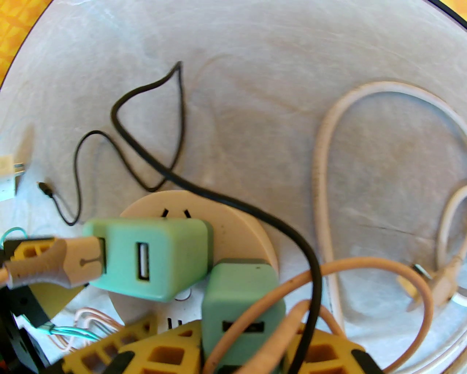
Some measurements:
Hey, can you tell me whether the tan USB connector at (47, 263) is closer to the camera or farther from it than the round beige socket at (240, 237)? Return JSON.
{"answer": "closer"}

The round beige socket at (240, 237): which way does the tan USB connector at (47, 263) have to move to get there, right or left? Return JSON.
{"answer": "right"}

